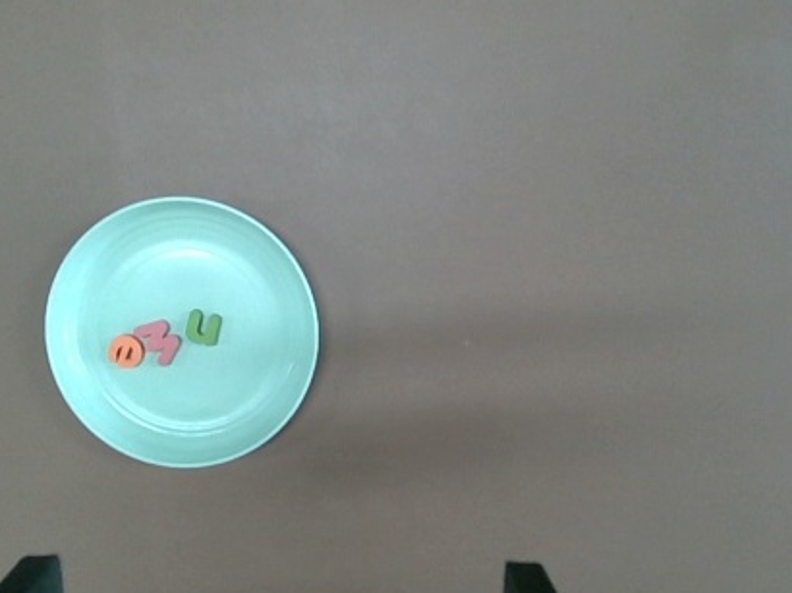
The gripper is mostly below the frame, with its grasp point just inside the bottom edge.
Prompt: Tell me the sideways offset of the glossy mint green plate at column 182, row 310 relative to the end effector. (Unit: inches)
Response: Best guess: 4 in left.

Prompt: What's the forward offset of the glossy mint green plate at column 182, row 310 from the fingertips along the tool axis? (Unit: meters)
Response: 0.40 m.

